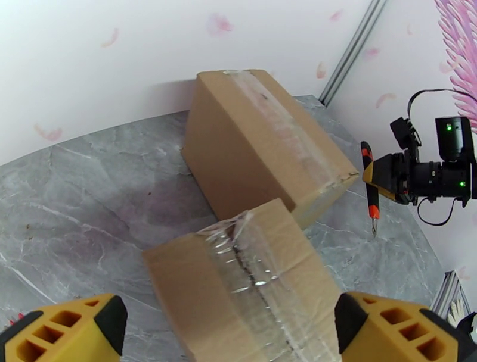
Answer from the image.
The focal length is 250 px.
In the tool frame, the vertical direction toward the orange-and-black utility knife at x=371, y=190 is down.
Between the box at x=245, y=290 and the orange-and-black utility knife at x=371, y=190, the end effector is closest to the box.
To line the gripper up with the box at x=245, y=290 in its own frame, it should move 0.8 cm right and 6.4 cm down.
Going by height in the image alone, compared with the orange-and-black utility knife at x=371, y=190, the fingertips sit lower.
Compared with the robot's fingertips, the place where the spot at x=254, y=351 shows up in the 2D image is lower.
